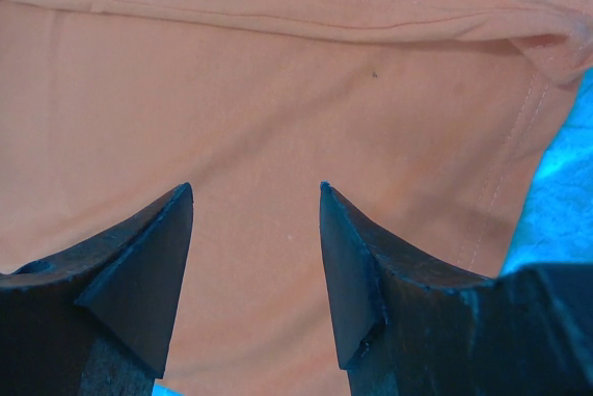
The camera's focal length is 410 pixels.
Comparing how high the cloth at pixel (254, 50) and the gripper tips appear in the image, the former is higher.
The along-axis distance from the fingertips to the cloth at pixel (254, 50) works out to 11.2cm.
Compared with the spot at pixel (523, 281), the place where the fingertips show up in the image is higher.
